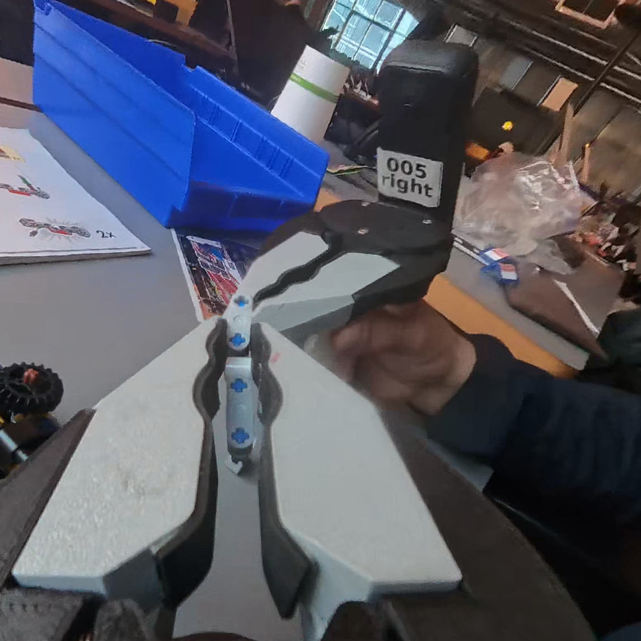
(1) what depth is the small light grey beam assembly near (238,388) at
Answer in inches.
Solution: The camera is 4.9 inches from the small light grey beam assembly near (238,388).
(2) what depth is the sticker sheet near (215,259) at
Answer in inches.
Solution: The camera is 16.3 inches from the sticker sheet near (215,259).
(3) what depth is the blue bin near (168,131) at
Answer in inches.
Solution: The camera is 15.1 inches from the blue bin near (168,131).
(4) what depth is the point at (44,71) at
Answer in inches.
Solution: The camera is 18.5 inches from the point at (44,71).
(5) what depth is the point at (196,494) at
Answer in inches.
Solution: The camera is 2.8 inches from the point at (196,494).
